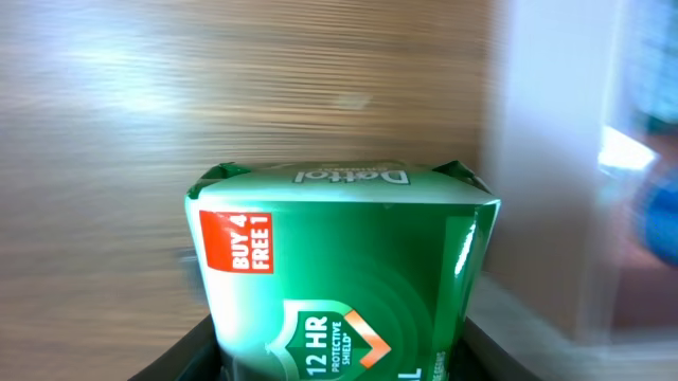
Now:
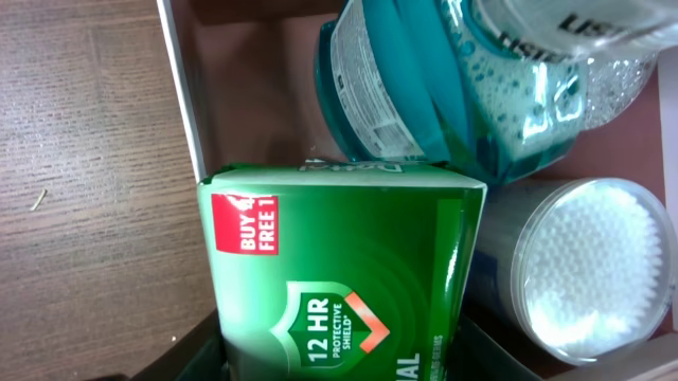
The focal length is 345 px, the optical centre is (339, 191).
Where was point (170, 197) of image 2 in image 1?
[442, 121]
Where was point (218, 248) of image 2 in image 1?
moved
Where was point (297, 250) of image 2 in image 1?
moved
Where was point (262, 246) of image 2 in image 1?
moved
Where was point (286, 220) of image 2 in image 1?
moved
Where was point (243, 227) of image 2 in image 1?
moved
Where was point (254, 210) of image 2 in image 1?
moved
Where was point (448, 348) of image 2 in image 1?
on the gripper
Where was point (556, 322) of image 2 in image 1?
out of view
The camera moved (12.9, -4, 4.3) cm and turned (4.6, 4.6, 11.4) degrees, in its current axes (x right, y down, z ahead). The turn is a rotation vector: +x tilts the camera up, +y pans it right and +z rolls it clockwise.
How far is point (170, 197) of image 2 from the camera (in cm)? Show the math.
In image 1: (442, 121)
Lens distortion: small
Without the rotation = (442, 121) rotated by (-4.6, -4.6, -11.4) degrees = (399, 135)
Disparity in x = 399 − 170 = 229 px
Pixels from centre = 399 − 339 = 60 px
Depth = (focal length × move right − pixels from centre × move ahead) ÷ disparity = (345 × 12.9 − 60 × 4.3) ÷ 229 = (4450.5 − 258) ÷ 229 = 4192.5 ÷ 229 = 18.3 cm
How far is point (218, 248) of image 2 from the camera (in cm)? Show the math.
In image 1: it moved, so can't triangulate
Estimated depth ≈ 6.3 cm
